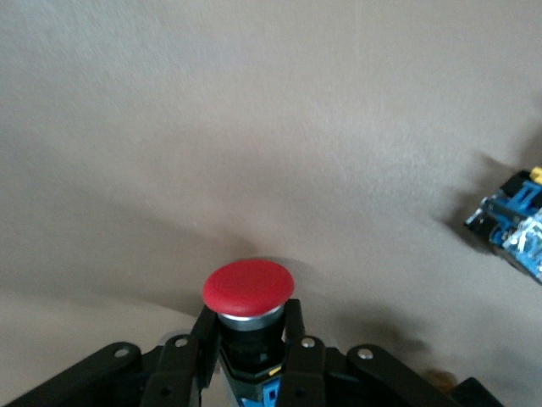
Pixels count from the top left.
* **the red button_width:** 0.040 m
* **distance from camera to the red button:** 0.143 m
